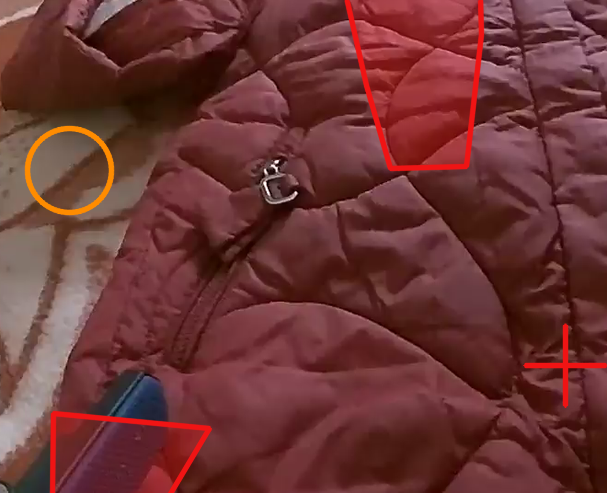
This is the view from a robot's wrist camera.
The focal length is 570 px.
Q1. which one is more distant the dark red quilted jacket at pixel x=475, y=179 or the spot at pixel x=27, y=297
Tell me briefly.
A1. The farther one is the spot at pixel x=27, y=297.

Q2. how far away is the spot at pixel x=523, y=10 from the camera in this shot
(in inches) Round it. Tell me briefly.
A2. I'd estimate 14 in.

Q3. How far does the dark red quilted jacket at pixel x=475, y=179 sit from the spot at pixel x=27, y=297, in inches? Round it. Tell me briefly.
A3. My estimate is 12 in.

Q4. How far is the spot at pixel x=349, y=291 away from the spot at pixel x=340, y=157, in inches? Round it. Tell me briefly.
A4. Roughly 3 in in a straight line.

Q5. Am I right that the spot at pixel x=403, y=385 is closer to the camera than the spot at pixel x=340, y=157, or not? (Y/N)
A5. Y.

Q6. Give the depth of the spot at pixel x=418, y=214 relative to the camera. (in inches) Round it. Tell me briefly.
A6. Around 11 in.

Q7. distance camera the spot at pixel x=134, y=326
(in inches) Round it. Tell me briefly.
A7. 11 in or so.

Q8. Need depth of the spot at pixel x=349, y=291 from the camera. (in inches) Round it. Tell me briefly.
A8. Roughly 11 in from the viewpoint.

